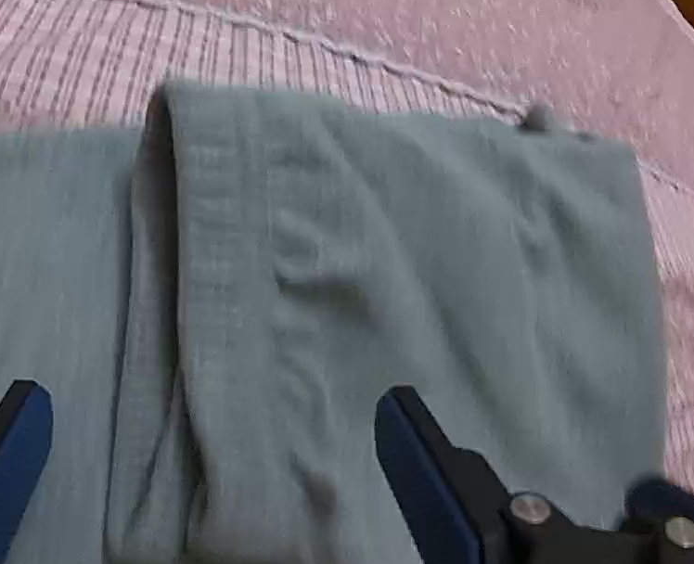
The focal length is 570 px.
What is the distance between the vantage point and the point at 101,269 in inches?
5.95

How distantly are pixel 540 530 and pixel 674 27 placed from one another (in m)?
1.009

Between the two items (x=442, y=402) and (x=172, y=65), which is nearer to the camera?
(x=442, y=402)

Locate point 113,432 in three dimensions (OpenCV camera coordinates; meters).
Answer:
(-0.058, 0.040, 0.133)

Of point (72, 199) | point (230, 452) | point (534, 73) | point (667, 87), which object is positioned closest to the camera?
point (230, 452)

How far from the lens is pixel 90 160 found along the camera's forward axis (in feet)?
0.544

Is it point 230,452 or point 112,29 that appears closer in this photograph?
point 230,452

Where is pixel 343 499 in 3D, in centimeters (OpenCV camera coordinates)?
(0.1, 5.7, 14.2)

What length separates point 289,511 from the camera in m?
0.134

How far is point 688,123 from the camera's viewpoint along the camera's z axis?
1.633 feet

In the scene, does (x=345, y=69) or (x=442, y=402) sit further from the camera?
(x=345, y=69)

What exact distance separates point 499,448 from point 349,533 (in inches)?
2.43

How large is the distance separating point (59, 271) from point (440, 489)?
0.117 metres

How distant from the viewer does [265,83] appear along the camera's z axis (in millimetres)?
232

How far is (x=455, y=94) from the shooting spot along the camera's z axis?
0.303 metres

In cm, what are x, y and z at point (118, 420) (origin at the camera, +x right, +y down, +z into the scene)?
(-5.7, 3.6, 13.4)

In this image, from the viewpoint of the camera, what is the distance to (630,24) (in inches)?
22.70

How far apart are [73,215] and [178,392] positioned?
6.4 centimetres

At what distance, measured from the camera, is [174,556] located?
124 mm

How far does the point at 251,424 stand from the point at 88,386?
4.4cm

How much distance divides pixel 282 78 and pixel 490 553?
21.3cm

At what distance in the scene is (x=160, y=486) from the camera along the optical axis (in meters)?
0.129

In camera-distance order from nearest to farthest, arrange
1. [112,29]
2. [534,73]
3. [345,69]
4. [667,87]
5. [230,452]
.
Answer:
[230,452]
[112,29]
[345,69]
[534,73]
[667,87]
